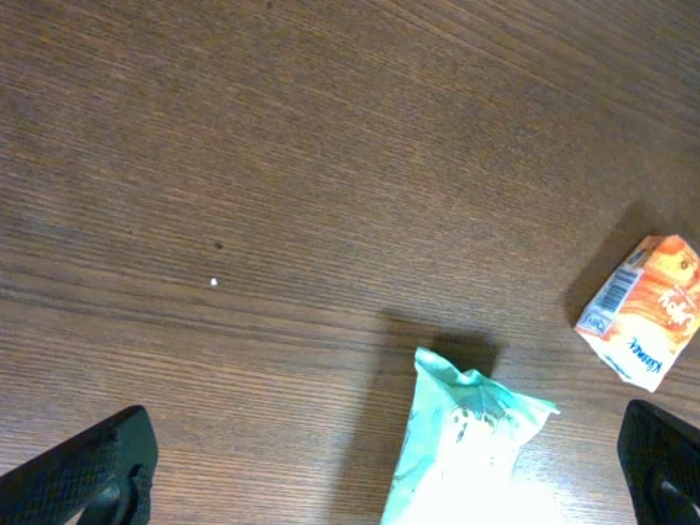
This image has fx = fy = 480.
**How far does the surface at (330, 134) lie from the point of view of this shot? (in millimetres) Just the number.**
221

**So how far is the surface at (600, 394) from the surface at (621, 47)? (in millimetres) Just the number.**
201

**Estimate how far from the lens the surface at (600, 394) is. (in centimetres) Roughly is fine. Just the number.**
28

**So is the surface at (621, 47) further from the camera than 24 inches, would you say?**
no

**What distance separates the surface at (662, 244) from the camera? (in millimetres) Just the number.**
248

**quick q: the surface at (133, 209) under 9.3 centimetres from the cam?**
no

